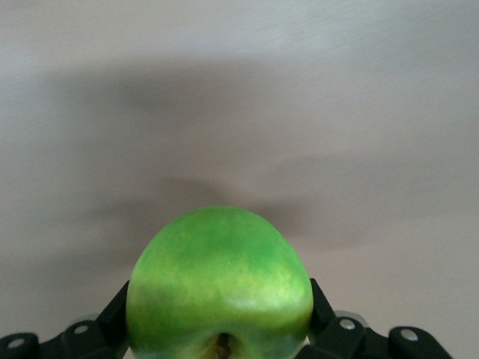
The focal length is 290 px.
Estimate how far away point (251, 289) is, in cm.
10.6
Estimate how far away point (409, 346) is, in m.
0.09
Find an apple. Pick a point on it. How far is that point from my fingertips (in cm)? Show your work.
Where the fingertips would meet: at (222, 286), depth ≈ 16.4 cm
Apple: at (220, 286), depth ≈ 10.4 cm
Forward = object depth − fingertip depth = 10.4 − 16.4 = -6.0 cm
Right of the fingertips ≈ 0.3 cm
Down from the fingertips ≈ -2.2 cm
Straight-line distance = √(forward² + right² + down²) = √((-6.0)² + 0.3² + (-2.2)²) = 6.4 cm
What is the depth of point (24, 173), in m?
0.20
